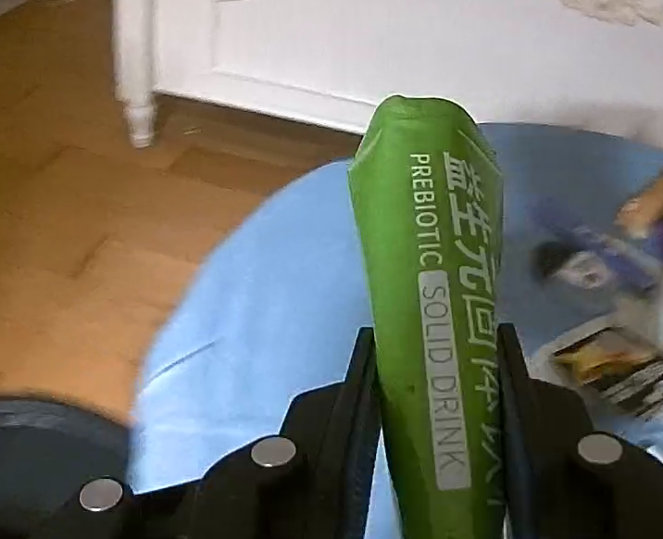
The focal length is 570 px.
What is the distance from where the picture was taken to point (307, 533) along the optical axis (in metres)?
0.078

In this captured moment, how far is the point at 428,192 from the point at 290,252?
168 millimetres

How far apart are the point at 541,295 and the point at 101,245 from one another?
3.210 ft

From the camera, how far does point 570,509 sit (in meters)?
0.076

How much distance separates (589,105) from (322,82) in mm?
560

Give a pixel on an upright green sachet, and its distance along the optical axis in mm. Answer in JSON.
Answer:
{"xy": [442, 383], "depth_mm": 108}

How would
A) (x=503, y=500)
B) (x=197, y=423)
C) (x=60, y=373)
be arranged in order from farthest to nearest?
(x=60, y=373)
(x=197, y=423)
(x=503, y=500)

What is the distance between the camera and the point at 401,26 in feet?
3.396

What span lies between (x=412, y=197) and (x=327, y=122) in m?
1.128

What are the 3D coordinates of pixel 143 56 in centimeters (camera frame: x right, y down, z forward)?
(-43.4, -45.6, 116.6)

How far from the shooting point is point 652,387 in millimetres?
243

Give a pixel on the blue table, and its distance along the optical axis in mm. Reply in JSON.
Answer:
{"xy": [266, 291], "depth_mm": 271}

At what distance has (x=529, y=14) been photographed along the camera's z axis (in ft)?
3.115

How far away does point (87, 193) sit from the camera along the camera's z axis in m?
1.194

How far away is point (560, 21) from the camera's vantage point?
941 mm

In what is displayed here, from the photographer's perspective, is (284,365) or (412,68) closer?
(284,365)

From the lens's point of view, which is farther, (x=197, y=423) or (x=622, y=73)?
(x=622, y=73)

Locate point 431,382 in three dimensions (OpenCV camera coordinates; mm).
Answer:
(19, 22, 108)

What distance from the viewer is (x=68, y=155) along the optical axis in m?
1.292
